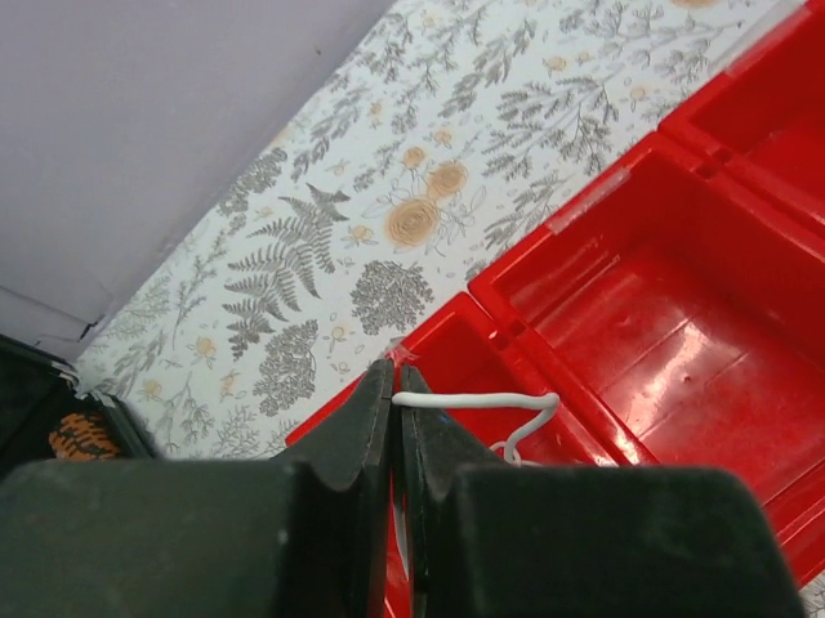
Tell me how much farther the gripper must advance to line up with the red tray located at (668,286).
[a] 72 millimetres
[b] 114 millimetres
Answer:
[b]
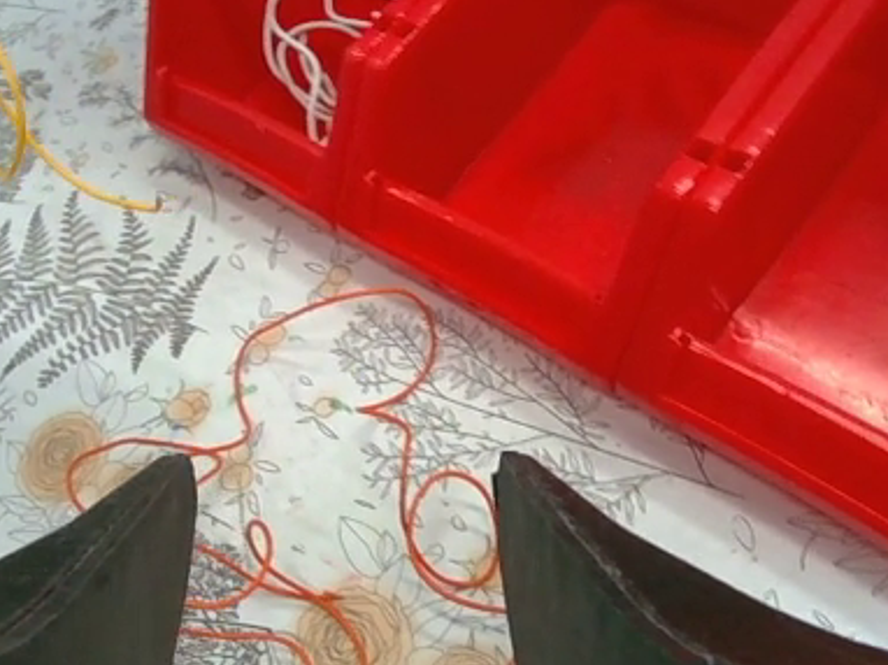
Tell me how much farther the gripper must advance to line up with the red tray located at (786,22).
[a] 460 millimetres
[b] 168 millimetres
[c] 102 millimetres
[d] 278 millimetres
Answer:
[b]
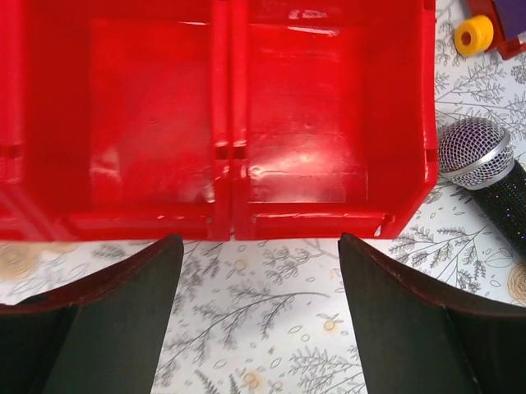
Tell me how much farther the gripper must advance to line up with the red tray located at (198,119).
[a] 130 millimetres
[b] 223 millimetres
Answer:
[a]
